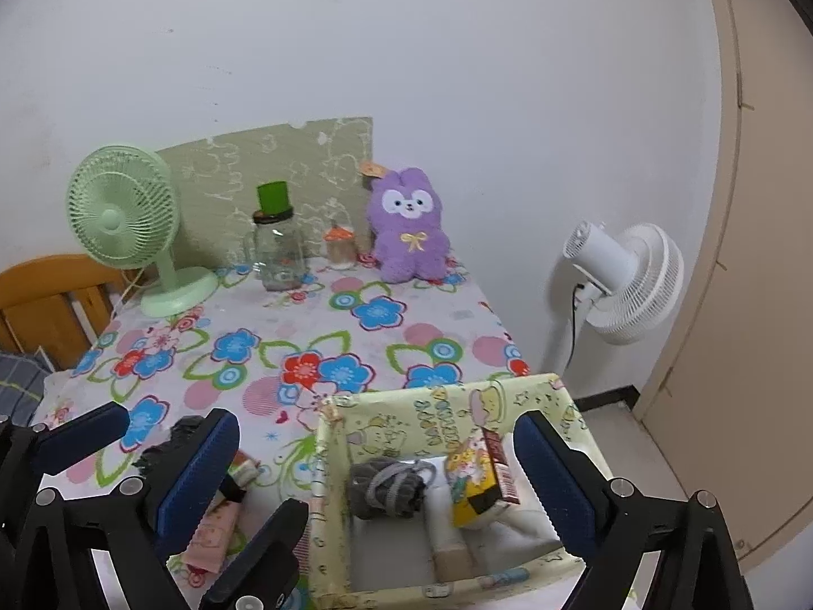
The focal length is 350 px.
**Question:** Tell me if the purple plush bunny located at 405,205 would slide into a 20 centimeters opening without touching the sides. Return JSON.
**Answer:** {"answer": true}

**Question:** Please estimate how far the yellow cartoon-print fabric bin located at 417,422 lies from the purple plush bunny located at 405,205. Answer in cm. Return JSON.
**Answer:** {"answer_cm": 42.4}

